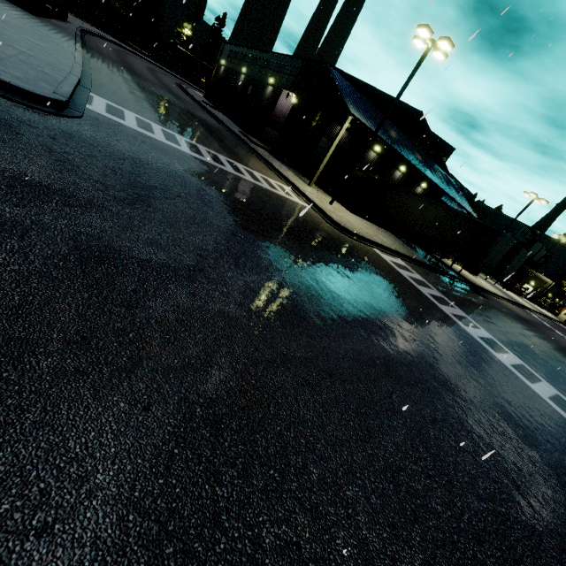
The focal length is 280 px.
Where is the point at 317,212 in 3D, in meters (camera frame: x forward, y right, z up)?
(15.47, 1.86, 3.84)

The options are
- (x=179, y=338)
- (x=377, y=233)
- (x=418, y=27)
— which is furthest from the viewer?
(x=377, y=233)

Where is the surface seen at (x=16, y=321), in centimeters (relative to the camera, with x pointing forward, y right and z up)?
(271, -255, -37)

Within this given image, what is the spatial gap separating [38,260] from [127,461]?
2.67 meters

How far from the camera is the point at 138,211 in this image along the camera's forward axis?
5602mm

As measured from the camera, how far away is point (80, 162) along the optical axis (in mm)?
6027

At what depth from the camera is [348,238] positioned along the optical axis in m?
14.3

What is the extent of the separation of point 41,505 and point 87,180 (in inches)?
218

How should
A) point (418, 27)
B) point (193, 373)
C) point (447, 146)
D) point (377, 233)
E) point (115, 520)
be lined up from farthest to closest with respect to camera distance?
point (447, 146)
point (377, 233)
point (418, 27)
point (193, 373)
point (115, 520)

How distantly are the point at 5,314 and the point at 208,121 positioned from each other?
84.3 feet

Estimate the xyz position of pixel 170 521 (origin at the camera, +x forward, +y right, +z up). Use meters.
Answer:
(2.12, -0.84, -1.78)

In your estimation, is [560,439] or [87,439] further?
[560,439]

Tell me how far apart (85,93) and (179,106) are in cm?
1369

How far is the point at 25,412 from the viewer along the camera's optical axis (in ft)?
7.20

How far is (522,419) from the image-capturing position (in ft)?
23.2

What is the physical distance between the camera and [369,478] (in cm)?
334

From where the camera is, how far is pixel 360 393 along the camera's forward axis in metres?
4.56

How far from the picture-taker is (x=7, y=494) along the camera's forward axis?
5.96 ft

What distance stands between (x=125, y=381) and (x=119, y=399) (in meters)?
0.19

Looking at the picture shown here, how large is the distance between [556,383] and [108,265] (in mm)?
17028

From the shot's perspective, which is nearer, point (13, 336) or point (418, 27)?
point (13, 336)

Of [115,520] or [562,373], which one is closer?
[115,520]

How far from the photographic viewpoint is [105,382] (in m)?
2.68
